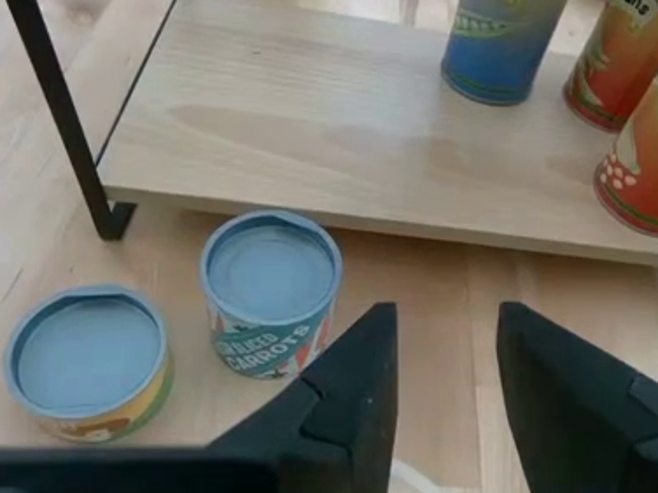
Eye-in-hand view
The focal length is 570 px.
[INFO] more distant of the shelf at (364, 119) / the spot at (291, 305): the shelf at (364, 119)
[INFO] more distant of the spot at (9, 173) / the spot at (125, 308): the spot at (9, 173)
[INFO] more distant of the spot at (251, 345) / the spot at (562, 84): the spot at (562, 84)
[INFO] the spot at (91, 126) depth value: 38.9 centimeters
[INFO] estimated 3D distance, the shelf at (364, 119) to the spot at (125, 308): 17.6 centimeters
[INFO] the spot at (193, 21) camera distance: 39.6 centimeters
